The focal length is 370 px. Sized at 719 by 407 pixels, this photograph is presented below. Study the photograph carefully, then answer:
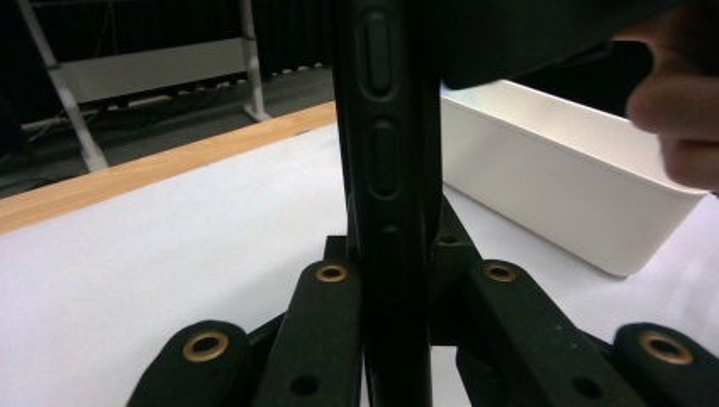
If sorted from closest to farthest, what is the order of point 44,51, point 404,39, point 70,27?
1. point 404,39
2. point 44,51
3. point 70,27

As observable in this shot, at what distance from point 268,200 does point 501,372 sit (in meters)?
0.325

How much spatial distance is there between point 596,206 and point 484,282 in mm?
268

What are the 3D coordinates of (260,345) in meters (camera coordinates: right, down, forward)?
(-0.018, 0.026, 0.067)

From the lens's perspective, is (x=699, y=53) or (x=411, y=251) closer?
(x=411, y=251)

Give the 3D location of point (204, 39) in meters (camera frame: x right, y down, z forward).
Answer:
(-0.782, -0.829, 1.844)

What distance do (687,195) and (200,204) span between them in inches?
15.22

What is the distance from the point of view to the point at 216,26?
184.0cm

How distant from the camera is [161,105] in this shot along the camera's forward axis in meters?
1.974

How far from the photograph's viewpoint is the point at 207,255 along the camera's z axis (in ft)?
0.992

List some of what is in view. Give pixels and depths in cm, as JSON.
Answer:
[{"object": "case", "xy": [385, 170], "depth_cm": 6.6}]

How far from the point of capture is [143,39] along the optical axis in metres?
1.658

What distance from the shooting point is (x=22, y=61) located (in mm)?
1463

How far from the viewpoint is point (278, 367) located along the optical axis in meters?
0.053

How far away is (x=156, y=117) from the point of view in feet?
6.140

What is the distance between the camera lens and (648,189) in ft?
0.829

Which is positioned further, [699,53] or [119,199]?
[119,199]

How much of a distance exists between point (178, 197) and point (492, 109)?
35.1cm
